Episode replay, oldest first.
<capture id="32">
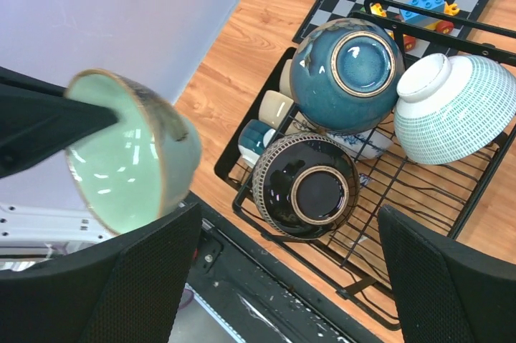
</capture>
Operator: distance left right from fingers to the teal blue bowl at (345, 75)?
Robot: Estimate: 5cm right.
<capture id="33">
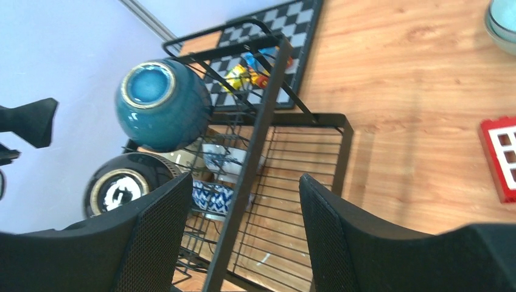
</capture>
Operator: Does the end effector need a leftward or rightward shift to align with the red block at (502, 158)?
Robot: Hmm, right.
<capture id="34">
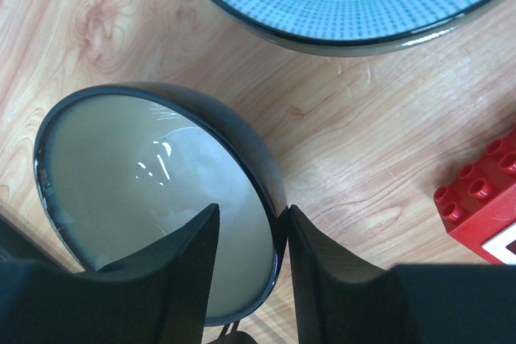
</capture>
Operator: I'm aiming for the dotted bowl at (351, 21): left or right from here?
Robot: Right.
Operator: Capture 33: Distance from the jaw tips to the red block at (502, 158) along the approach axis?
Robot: I'd say 10cm.
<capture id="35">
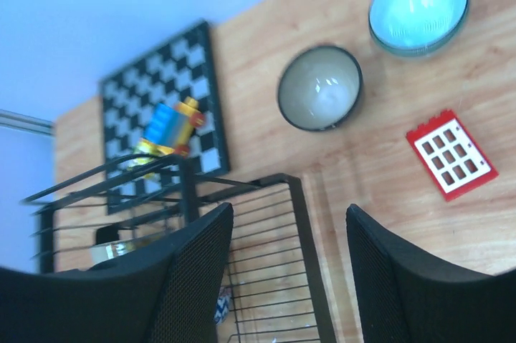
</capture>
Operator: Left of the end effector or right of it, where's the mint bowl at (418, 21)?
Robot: Right, no doubt.
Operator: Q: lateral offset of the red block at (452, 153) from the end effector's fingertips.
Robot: 19cm right, roughly.
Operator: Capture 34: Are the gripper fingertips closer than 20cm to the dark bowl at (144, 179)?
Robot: Yes.
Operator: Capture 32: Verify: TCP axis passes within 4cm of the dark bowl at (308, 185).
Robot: No.
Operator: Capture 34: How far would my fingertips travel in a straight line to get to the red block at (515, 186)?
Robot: The gap is 11cm.
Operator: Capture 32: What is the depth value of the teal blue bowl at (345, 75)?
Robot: 28cm.
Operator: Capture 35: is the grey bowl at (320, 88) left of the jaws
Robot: No.
